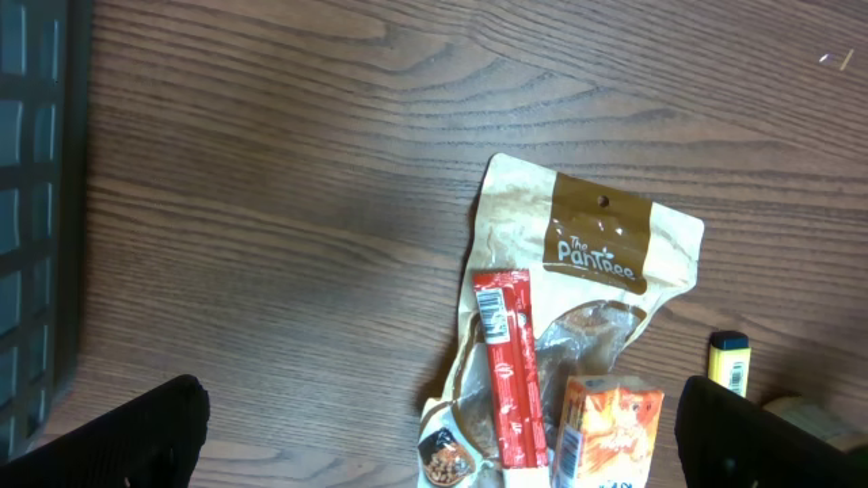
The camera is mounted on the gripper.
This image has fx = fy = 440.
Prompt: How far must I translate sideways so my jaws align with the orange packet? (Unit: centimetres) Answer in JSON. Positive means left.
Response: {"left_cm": -10.0}

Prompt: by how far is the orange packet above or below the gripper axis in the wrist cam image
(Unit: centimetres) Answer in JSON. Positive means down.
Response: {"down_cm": 12.6}

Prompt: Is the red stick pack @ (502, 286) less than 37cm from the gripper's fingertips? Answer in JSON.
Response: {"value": true}

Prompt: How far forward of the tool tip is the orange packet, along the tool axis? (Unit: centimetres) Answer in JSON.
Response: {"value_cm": 11.0}

